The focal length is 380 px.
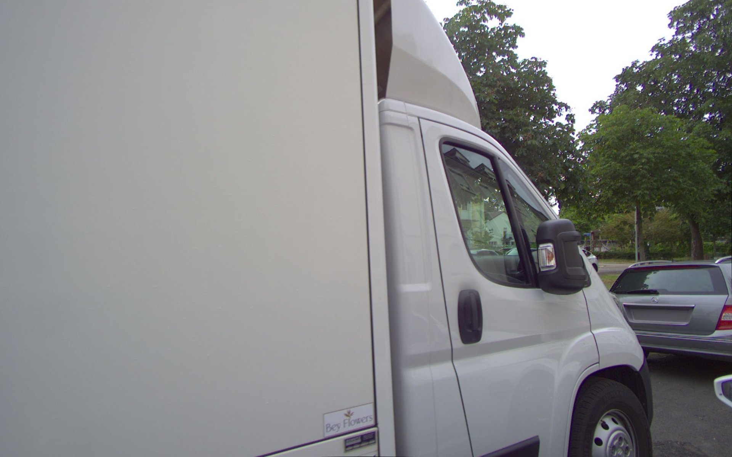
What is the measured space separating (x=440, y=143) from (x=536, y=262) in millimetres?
768

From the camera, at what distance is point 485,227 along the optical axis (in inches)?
65.2

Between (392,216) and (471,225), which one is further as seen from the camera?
(471,225)

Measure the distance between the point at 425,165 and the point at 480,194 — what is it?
0.92 ft

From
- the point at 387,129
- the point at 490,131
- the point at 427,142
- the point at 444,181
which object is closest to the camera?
the point at 387,129

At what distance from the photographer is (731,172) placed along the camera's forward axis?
59.7 ft

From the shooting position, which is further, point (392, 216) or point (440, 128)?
point (440, 128)

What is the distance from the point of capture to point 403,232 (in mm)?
1364

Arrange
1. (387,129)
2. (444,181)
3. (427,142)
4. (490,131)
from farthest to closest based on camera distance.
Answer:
(490,131) > (444,181) > (427,142) > (387,129)

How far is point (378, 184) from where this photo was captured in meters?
1.48

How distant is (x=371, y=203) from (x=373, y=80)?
1.66ft

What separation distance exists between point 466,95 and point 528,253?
869 millimetres

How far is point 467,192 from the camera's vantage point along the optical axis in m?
1.60

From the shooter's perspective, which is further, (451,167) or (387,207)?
(451,167)

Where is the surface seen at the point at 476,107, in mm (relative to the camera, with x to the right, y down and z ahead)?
(569, -627, 1981)

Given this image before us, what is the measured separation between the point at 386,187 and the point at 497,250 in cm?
94

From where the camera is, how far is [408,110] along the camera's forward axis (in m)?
1.59

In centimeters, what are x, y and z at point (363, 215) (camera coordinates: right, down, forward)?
(-2, -5, 120)

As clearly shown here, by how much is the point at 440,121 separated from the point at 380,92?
333 millimetres

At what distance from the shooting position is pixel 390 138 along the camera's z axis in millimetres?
1424

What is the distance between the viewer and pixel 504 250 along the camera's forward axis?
1903mm

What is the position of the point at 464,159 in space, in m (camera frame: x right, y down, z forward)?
(0.45, -0.33, 1.76)

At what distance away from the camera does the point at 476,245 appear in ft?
5.19
